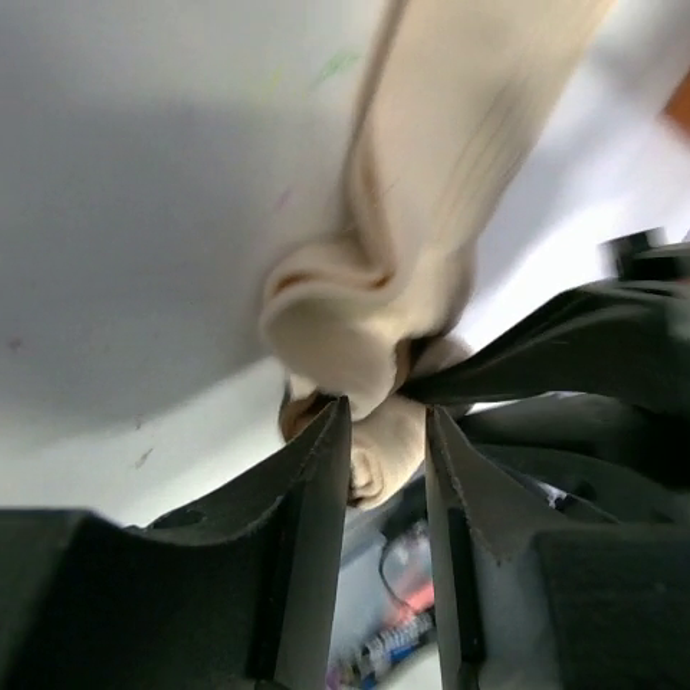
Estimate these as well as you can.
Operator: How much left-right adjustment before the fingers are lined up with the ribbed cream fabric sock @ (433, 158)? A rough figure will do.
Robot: 12 mm to the right
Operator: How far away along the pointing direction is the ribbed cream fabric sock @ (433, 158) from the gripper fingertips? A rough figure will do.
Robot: roughly 61 mm
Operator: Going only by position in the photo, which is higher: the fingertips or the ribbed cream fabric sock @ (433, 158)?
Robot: the ribbed cream fabric sock @ (433, 158)
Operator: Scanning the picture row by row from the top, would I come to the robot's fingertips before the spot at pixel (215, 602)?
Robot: yes
